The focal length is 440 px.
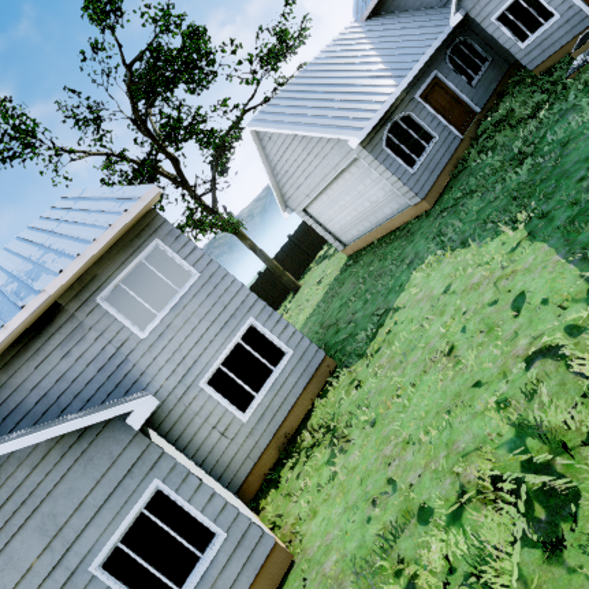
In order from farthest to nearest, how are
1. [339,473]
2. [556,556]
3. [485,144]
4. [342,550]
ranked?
[485,144] → [339,473] → [342,550] → [556,556]

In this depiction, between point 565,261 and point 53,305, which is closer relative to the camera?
point 565,261

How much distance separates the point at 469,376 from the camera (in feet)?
22.3

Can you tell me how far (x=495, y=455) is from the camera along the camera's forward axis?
5.54 meters

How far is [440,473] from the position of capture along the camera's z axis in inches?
236

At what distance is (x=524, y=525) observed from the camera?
4655 mm

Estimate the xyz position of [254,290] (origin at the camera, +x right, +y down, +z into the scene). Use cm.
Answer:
(-234, -36, 2545)

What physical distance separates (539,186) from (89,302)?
990 cm

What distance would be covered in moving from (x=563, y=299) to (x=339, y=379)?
5.54 m

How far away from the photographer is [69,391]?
9.29 m

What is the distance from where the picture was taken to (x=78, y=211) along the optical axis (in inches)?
473

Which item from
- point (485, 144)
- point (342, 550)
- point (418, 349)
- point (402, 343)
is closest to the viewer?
point (342, 550)

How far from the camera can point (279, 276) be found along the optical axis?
24.1 m

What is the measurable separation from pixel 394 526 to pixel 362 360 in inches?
187

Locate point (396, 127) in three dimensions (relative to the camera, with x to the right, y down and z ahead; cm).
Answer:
(339, -558, 1408)

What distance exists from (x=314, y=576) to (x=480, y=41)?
1822 centimetres

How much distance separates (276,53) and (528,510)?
20.8 m

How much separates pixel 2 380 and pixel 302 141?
11130mm

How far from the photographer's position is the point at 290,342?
11151mm

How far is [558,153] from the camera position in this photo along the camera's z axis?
9150 mm

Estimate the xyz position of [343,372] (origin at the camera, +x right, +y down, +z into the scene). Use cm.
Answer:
(114, 177, 1068)

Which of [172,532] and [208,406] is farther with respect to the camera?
[208,406]

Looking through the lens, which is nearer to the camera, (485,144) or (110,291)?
(110,291)
